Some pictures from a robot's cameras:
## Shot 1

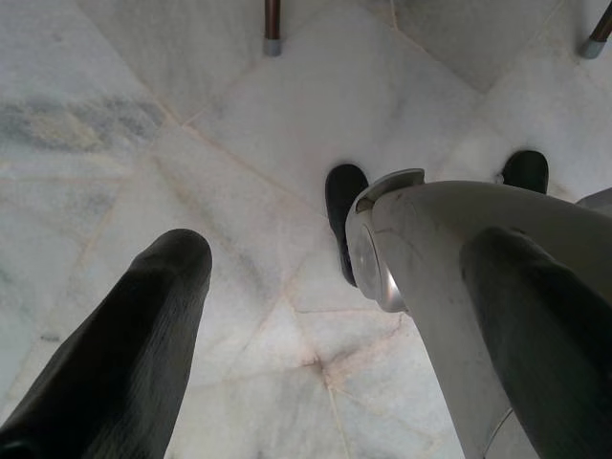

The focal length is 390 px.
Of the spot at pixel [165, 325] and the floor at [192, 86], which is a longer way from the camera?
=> the floor at [192, 86]
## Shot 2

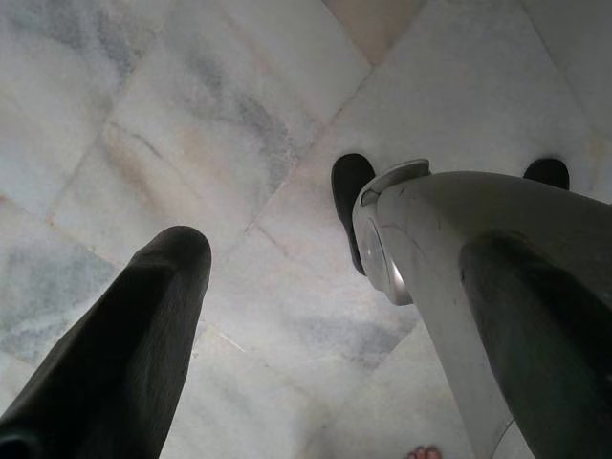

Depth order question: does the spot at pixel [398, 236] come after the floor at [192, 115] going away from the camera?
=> no
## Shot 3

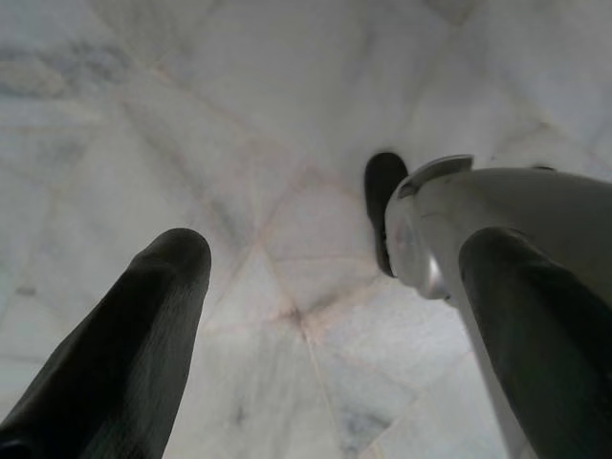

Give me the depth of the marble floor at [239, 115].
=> roughly 0.572 m
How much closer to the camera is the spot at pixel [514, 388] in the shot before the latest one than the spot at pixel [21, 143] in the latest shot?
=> 0.511 m
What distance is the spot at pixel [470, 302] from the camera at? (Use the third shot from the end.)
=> roughly 0.101 m
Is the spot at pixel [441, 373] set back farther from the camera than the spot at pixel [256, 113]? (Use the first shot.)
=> no
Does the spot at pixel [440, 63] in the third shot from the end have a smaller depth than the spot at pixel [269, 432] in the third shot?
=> yes
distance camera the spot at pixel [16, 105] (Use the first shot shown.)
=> roughly 0.569 m
